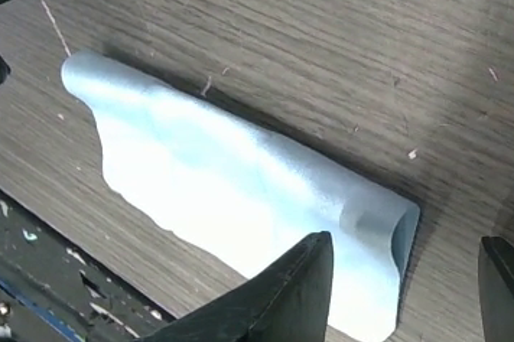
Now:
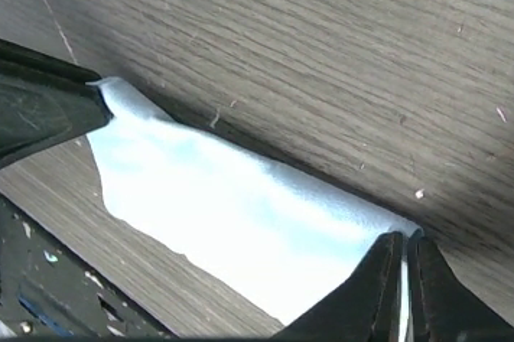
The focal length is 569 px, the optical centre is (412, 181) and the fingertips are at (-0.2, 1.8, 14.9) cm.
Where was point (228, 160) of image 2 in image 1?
[219, 129]
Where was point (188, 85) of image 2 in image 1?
[178, 54]
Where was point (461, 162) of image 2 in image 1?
[453, 122]
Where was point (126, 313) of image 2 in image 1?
[110, 289]
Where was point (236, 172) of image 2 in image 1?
[225, 142]
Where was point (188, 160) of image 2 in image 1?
[176, 130]
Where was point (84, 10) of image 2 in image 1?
out of view
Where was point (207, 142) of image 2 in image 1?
[196, 110]
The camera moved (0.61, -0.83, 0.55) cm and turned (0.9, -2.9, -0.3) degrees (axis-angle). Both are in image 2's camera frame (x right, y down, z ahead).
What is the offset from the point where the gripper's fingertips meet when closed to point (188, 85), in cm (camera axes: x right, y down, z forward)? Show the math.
In image 1: (178, 54)
Lens distortion: small
Without the rotation = (178, 54) rotated by (-0.9, 2.9, 0.3) degrees = (212, 65)
Parallax in x = 212 - 188 = 24 px
Pixels from centre = 212 - 412 = -200 px
Depth = (focal length * move right - pixels from centre * move ahead) / parallax = (569 * 0.61 - (-200) * 0.55) / 24 = (347.09 - (-110)) / 24 = 457.09 / 24 = 19.0 cm
Right of the camera = (x - centre x) * depth / focal length = (188 - 412) * 19.0 / 569 = -7.5 cm
Down from the camera = (y - centre y) * depth / focal length = (85 - 181) * 19.0 / 569 = -3.2 cm
From the fingertips = (right, down, depth) - fingertips = (-7.5, -3.2, 19.0) - (-0.2, 1.8, 14.9) = (-7.3, -5.0, 4.1) cm
Between the fingers? no
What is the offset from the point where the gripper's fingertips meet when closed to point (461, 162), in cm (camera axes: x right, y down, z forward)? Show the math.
In image 1: (453, 122)
Lens distortion: small
Without the rotation = (453, 122) rotated by (-0.9, 2.9, 0.3) degrees = (482, 131)
Parallax in y = 131 - 162 = -31 px
Pixels from centre = 131 - 181 = -50 px
Depth = (focal length * move down - pixels from centre * move ahead) / parallax = (569 * (-0.83) - (-50) * 0.55) / (-31) = (-472.27 - (-27.5)) / (-31) = -444.77 / (-31) = 14.3 cm
Right of the camera = (x - centre x) * depth / focal length = (461 - 412) * 14.3 / 569 = 1.2 cm
Down from the camera = (y - centre y) * depth / focal length = (162 - 181) * 14.3 / 569 = -0.5 cm
From the fingertips = (right, down, depth) - fingertips = (1.2, -0.5, 14.3) - (-0.2, 1.8, 14.9) = (1.4, -2.3, -0.6) cm
Between the fingers? no
